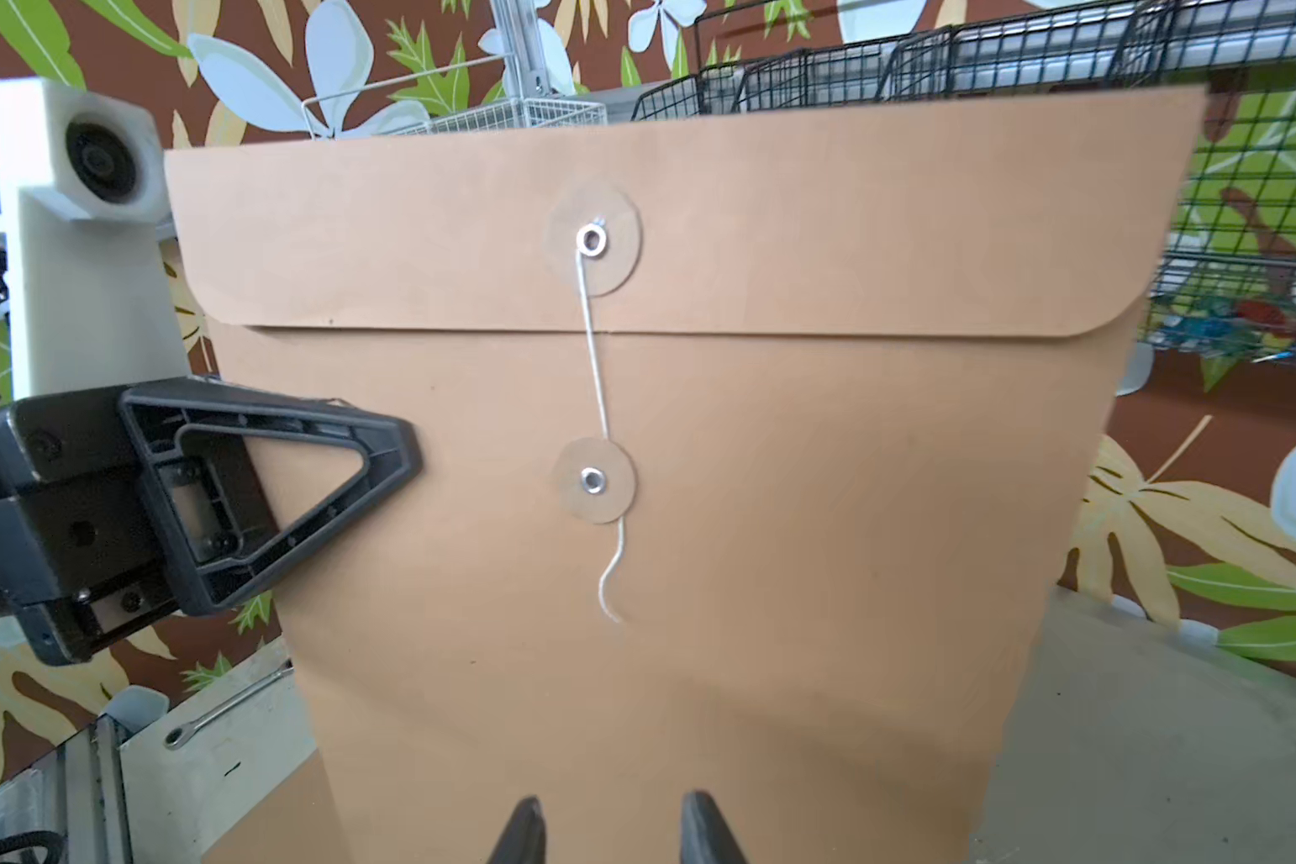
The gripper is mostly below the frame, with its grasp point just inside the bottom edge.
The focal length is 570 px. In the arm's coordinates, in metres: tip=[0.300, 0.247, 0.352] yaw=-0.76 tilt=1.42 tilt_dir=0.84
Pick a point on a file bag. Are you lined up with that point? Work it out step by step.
File bag: pixel (766, 523)
Spot straight below the gripper: below the image
Gap right in the image ≈ 0.041 m
Gap up in the image ≈ 0.073 m
Image right, in the arm's axes = (cos(yaw), sin(yaw)) = (cos(-0.76), sin(-0.76)) = (0.725, -0.689)
Image up, in the arm's axes = (-sin(yaw), cos(yaw)) = (0.689, 0.725)
Move = gap right × image right + gap up × image up = 0.041 × (0.725, -0.689) + 0.073 × (0.689, 0.725) = (0.080, 0.025) m
Goal = tip + move = (0.300, 0.247) + (0.080, 0.025) = (0.380, 0.272) m
Length of the move = √(0.080² + 0.025²) = 0.084 m
Lined up (within 0.02 m)? 0.084 ≥ 0.02, so no
